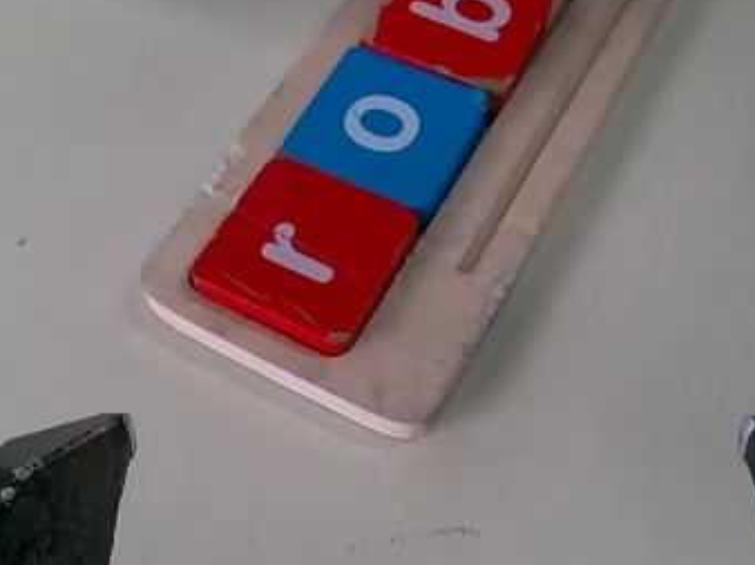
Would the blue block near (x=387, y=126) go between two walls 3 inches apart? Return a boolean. True
